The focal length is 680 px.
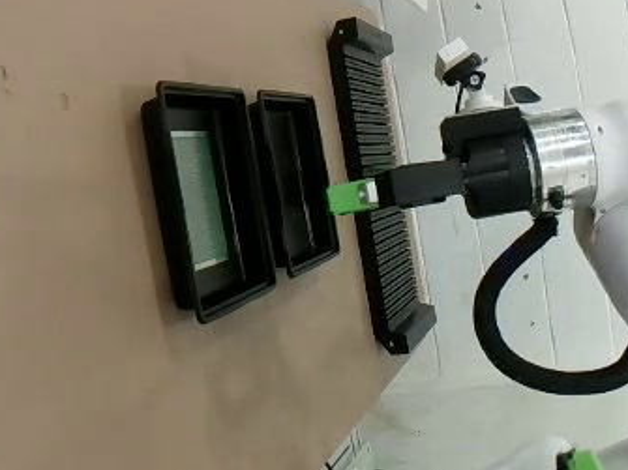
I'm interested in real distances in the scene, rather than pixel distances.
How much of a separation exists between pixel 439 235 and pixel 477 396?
1.757 ft

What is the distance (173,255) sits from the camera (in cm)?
53.2

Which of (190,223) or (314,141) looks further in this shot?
(314,141)

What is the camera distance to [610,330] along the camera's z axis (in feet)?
6.38

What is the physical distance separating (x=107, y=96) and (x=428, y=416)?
74.45 inches

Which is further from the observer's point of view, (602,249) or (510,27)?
(510,27)

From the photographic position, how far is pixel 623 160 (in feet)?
1.67

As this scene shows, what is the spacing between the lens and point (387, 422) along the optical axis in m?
2.21

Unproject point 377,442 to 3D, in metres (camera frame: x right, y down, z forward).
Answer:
(0.209, 0.708, 2.232)

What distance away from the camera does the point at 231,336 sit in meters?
0.60

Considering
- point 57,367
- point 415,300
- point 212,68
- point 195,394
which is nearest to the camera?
point 57,367

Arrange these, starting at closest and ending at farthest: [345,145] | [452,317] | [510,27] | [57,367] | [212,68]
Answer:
[57,367] < [212,68] < [345,145] < [510,27] < [452,317]

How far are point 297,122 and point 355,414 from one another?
0.37m

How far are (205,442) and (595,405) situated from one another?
173.5 cm

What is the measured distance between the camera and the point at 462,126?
53.6cm

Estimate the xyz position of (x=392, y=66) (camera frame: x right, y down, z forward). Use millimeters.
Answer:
(245, -543, 2127)

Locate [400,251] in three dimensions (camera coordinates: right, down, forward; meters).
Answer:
(0.132, 0.026, 1.040)

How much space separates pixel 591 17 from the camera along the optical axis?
1.88 m

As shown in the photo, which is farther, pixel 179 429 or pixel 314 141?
pixel 314 141

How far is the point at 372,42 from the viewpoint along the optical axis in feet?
3.16

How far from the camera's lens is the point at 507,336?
6.807 feet

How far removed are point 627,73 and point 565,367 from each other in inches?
37.10

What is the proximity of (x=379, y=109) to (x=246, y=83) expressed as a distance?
0.38 m
